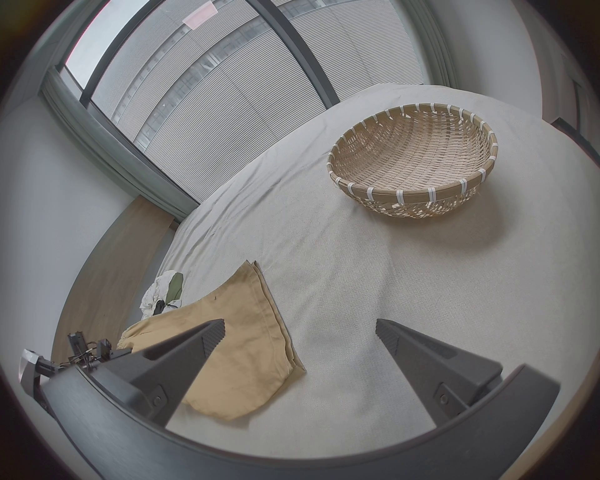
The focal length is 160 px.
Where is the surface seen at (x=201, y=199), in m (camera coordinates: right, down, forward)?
(-0.906, -0.377, 1.333)

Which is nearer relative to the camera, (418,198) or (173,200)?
(418,198)

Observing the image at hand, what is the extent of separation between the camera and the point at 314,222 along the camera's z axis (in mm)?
321

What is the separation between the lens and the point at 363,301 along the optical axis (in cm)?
18.5

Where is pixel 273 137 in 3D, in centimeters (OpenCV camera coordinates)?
(-19.6, -79.2, 110.4)

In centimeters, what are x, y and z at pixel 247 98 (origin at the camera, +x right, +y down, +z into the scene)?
(-36.6, -100.2, 88.5)

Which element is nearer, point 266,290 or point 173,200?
point 266,290

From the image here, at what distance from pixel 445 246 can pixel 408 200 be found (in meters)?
0.082

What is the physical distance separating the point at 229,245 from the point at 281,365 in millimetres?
382

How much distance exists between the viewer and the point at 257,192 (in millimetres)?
583

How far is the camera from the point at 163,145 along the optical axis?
0.946m

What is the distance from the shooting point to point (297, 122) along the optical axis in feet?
3.468

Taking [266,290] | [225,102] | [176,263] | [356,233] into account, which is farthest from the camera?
[225,102]

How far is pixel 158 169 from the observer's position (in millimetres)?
1045

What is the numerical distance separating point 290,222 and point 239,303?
0.208 metres

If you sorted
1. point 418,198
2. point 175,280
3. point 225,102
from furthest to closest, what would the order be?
1. point 225,102
2. point 175,280
3. point 418,198

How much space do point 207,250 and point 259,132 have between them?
0.990 metres

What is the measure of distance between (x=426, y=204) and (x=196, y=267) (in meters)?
0.680

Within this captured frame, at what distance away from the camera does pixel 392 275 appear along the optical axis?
0.598 feet

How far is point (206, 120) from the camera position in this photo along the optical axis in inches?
36.33

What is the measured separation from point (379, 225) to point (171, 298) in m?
0.706

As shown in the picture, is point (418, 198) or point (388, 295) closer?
point (418, 198)

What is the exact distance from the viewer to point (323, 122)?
0.723 metres
